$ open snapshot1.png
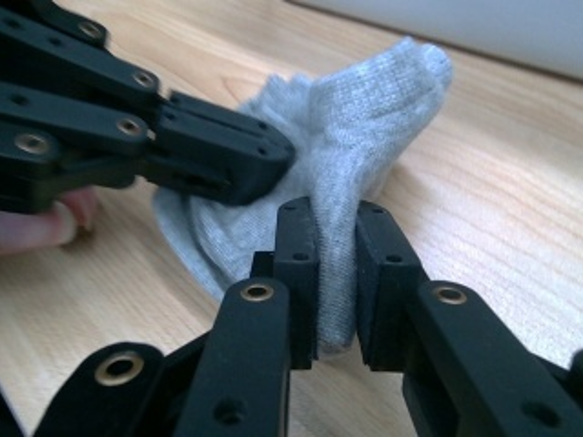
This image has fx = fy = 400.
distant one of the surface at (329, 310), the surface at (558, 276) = The surface at (558, 276)
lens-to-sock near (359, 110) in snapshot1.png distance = 8.7 cm
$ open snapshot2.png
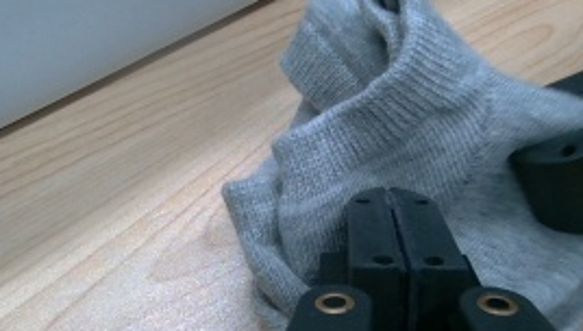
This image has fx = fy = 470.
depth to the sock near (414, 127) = 9.0 cm
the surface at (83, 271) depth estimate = 11.9 cm
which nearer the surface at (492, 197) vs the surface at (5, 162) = The surface at (492, 197)
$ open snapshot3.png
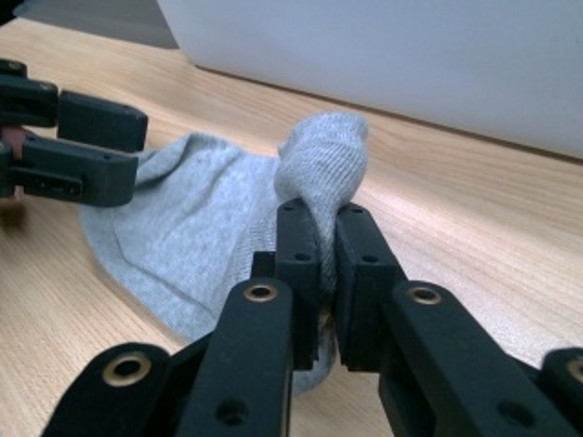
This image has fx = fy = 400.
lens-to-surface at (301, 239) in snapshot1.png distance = 8.0 cm
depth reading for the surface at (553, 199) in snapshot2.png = 8.6 cm
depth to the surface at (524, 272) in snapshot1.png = 11.4 cm
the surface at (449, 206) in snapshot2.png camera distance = 9.2 cm
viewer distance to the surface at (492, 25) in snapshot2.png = 18.2 cm
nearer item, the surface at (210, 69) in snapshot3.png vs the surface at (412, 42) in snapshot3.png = The surface at (412, 42) in snapshot3.png
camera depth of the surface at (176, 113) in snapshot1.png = 11.0 cm
